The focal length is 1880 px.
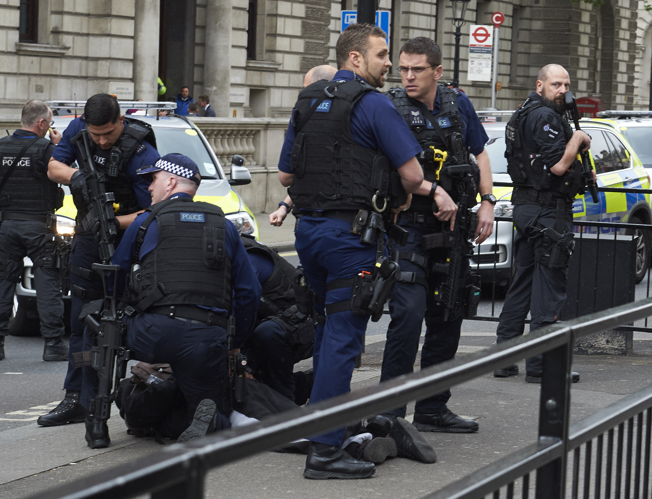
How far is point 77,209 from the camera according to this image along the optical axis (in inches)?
401

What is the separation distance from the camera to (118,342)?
8891 mm

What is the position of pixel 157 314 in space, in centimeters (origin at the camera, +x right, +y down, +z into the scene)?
(-76, 29, 852)

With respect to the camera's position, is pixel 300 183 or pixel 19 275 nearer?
pixel 300 183

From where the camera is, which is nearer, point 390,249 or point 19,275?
point 390,249

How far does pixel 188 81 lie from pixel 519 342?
1701 inches

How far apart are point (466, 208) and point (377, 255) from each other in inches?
57.8

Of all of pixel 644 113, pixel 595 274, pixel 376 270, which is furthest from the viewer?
pixel 644 113

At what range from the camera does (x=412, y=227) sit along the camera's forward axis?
9078 millimetres

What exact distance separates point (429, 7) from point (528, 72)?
11.7 metres

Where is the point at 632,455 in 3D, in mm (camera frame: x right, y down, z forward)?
(842, 566, 5176)

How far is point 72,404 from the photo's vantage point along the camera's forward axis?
32.5 feet

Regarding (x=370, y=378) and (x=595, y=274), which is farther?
(x=595, y=274)

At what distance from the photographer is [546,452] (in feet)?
13.6

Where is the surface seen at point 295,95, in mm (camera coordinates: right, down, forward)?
(-816, -4127, 50500)

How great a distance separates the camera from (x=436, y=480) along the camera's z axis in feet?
24.9

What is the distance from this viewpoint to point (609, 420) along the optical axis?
188 inches

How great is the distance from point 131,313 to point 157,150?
7.89 ft

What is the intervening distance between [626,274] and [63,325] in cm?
431

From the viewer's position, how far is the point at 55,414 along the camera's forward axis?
9.87 meters

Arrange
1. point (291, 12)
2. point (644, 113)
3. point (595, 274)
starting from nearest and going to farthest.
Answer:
point (595, 274) → point (644, 113) → point (291, 12)

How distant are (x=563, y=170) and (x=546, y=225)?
386mm

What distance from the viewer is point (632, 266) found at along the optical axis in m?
13.7
